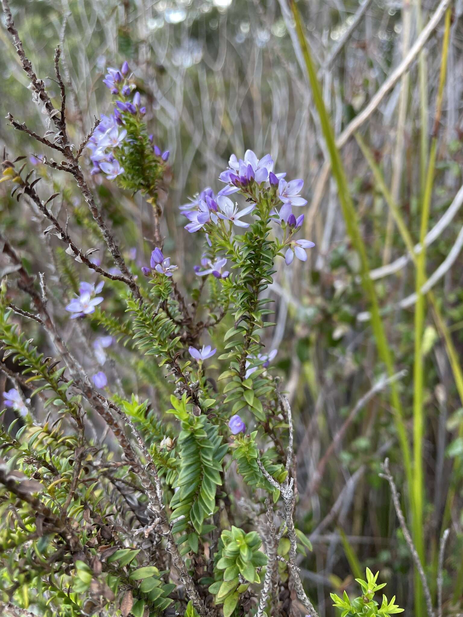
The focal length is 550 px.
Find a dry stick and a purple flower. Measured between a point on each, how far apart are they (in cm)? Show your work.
Dry stick: pixel (345, 426), depth ≈ 52.7 cm
Purple flower: pixel (252, 166), depth ≈ 25.2 cm
Difference in the image plane ≈ 20.2 cm
Depth difference = 52.7 − 25.2 = 27.5 cm
Total distance = √(difference in the image plane² + depth difference²) = √(20.2² + 27.5²) = 34.1 cm
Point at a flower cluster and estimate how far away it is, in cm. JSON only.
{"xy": [256, 193], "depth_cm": 24.5}
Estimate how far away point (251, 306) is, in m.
0.242
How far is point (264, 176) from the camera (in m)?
0.244
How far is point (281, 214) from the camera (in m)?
0.244
